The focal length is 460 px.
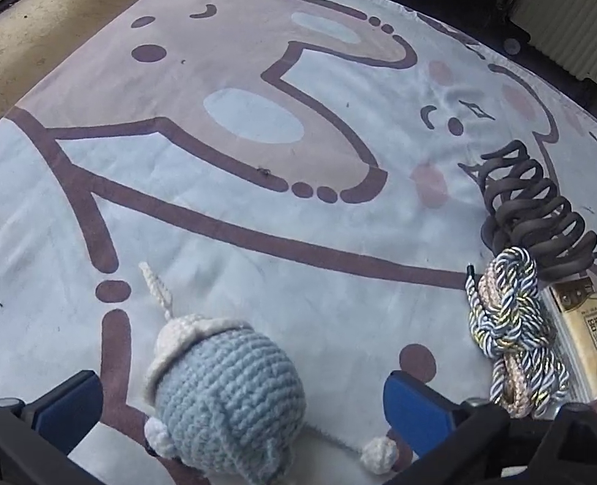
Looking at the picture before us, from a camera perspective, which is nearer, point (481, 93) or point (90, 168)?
point (90, 168)

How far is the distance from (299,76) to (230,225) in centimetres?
15.3

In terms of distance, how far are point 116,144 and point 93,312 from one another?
105mm

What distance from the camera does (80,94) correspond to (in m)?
0.256

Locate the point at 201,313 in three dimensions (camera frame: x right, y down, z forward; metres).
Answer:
(-0.042, 0.031, 0.194)

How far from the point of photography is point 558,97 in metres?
0.482

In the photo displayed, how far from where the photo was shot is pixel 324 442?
0.579ft

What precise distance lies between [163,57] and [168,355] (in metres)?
0.233

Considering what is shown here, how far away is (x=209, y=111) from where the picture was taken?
0.271m

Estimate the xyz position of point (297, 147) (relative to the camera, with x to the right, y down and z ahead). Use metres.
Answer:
(0.000, -0.057, 0.272)

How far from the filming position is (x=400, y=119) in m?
0.328

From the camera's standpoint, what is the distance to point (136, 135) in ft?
0.807

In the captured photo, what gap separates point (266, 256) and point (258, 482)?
0.373ft

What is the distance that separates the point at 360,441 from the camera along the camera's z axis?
0.181 metres

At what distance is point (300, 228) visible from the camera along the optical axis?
0.775ft

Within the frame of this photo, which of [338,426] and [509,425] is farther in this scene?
[338,426]

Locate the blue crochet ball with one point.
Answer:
(227,399)

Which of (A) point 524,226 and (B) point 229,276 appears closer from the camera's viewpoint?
(B) point 229,276
